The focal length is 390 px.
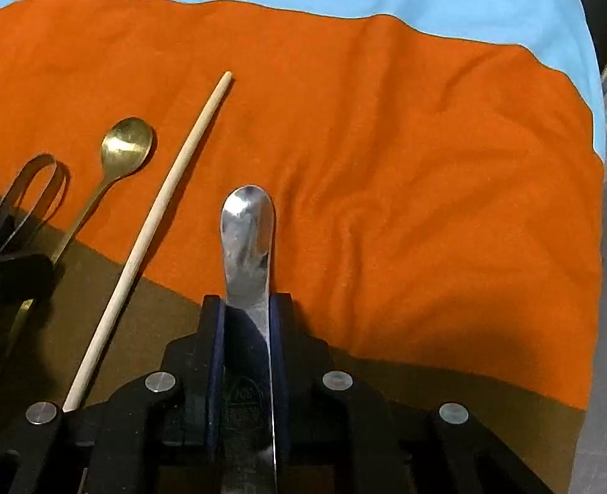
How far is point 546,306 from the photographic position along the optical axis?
0.399 ft

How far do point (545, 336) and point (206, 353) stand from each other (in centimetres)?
11.6

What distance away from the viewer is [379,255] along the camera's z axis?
13.3 cm

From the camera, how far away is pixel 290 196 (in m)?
0.141

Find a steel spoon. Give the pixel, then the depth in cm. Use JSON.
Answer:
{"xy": [249, 243], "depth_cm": 12.7}

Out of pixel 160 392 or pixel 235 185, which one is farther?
pixel 235 185

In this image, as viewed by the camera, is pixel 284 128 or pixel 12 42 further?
pixel 12 42

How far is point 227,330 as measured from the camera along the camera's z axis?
11.7cm

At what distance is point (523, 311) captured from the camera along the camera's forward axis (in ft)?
0.399

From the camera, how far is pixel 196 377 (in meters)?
0.082

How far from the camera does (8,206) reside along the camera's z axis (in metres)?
0.141

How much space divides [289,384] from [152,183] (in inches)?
3.95

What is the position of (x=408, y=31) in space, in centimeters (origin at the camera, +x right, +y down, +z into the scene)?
(5.6, -10.3, 16.5)

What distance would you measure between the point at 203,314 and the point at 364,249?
0.060 m

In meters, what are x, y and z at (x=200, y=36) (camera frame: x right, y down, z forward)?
(-0.050, -0.109, 0.174)

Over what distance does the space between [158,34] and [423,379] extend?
206 mm

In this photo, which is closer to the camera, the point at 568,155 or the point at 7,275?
the point at 7,275

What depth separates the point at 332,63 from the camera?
161 mm
